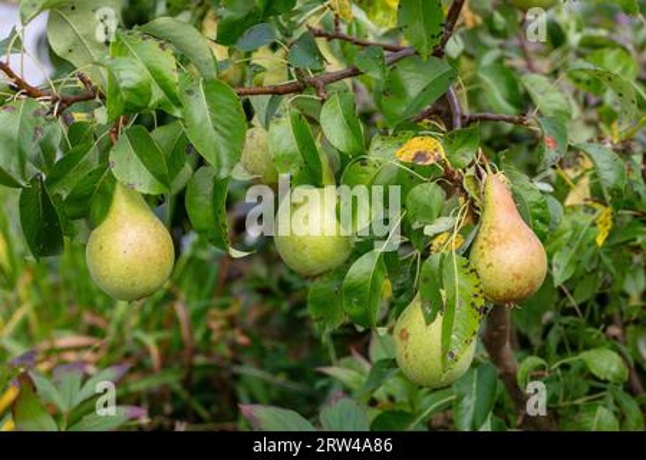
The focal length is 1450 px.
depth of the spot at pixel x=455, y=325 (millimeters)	1078
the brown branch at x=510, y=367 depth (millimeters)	1450
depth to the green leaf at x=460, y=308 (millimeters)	1072
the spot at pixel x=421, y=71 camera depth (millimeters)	1197
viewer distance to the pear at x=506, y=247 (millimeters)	1092
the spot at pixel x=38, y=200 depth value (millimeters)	1160
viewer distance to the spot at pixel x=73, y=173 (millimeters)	1148
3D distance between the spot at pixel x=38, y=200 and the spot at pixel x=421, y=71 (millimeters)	330
